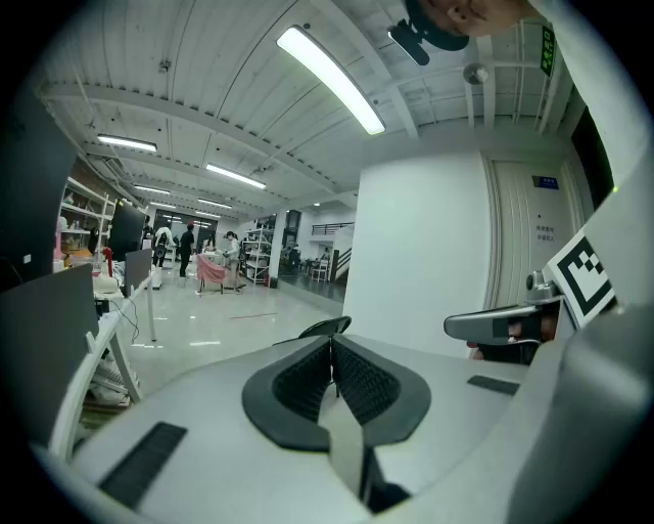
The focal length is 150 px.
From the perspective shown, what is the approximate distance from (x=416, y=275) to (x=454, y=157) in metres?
1.290

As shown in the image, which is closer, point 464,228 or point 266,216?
point 464,228

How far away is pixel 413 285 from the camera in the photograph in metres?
1.369

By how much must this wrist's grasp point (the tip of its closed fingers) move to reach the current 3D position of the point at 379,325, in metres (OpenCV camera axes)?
(0.539, 0.667, 1.432)

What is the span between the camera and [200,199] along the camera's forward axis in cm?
386.7

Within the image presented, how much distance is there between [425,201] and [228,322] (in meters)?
3.002

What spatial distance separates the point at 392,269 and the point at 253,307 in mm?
2665

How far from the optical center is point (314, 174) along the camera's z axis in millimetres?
2888

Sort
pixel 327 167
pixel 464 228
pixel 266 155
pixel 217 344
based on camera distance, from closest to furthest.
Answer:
pixel 464 228 < pixel 217 344 < pixel 266 155 < pixel 327 167

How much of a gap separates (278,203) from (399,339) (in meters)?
4.708

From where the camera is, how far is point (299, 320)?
8.623 feet

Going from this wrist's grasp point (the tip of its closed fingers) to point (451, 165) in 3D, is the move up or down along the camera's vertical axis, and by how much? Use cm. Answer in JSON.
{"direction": "up", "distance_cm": 99.2}

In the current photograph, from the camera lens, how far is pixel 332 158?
7.960ft

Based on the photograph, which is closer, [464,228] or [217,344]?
[464,228]

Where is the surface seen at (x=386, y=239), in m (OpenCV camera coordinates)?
(0.626, -0.205, 1.601)

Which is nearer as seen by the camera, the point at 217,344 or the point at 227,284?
the point at 217,344

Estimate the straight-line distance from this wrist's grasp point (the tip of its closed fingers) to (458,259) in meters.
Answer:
1.513

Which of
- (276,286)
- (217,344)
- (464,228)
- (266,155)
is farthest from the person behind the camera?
(276,286)

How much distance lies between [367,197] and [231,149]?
2.597 meters

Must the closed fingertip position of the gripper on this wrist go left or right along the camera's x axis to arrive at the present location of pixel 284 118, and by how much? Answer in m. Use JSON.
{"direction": "left", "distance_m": 0.590}

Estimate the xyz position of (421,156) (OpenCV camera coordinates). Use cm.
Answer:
(102.5, -113.8, 137.2)

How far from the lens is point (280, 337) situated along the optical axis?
1948 mm

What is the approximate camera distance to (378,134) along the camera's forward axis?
1.732m

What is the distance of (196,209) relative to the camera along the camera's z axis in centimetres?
404.0

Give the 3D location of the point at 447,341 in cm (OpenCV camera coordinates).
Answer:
(105.7, 73.6, 108.6)

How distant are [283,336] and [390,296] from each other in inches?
60.49

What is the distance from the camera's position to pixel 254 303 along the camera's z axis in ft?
10.064
